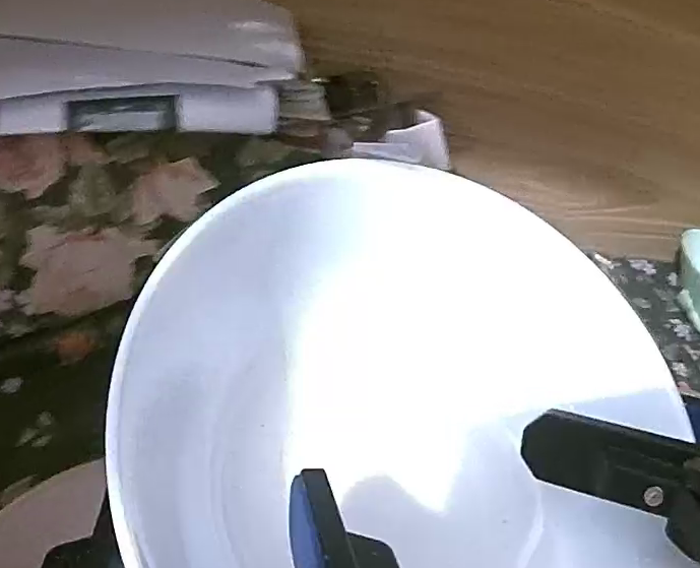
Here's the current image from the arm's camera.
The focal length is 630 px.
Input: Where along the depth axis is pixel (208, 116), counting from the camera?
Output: About 9.4 in.
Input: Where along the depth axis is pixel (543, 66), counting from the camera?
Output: About 16.2 in.
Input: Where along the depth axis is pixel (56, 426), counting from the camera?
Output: About 10.0 in.
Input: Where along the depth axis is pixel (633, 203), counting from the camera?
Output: About 19.6 in.
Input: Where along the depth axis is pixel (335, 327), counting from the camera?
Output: About 6.4 in.
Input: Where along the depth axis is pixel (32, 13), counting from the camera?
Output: About 9.9 in.
